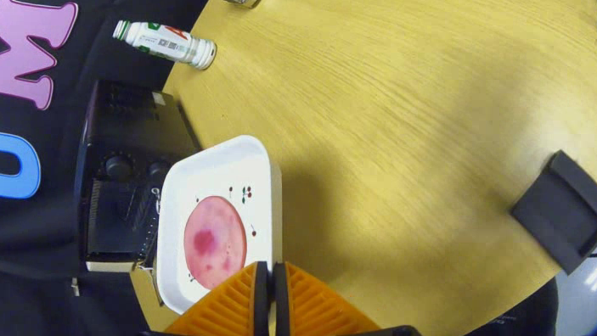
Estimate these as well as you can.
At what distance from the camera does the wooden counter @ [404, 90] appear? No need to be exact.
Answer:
Around 23cm
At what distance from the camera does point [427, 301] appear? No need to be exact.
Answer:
Around 19cm
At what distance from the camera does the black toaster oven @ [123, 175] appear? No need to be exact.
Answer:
Around 33cm
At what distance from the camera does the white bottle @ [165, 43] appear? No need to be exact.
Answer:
Around 39cm
